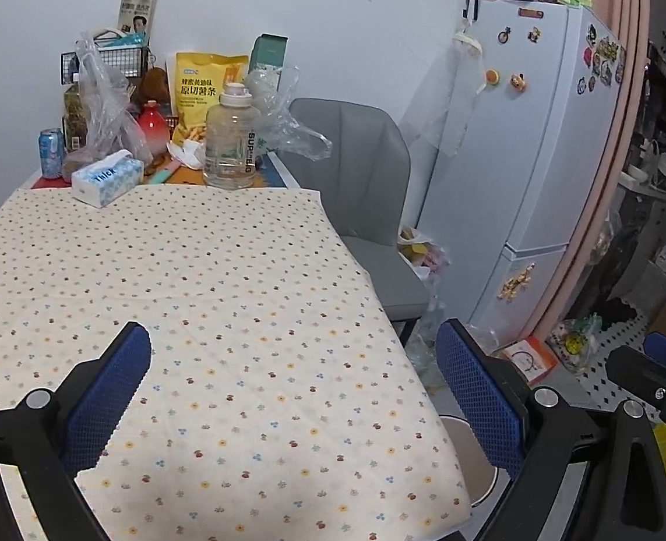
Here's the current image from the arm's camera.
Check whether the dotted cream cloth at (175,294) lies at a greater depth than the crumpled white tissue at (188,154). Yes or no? No.
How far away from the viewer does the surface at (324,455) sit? 31.3 cm.
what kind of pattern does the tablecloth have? it has lots of tiny colourful motifs scattered on a cream background.
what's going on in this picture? a gripper is held over a table with a patterned cloth, with snacks, bottles and tissues at the far end and a chair and a fridge nearby.
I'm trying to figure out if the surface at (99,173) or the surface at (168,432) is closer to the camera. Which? The surface at (168,432).
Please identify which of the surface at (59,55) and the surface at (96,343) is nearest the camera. The surface at (96,343).
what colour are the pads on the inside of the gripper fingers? dark blue
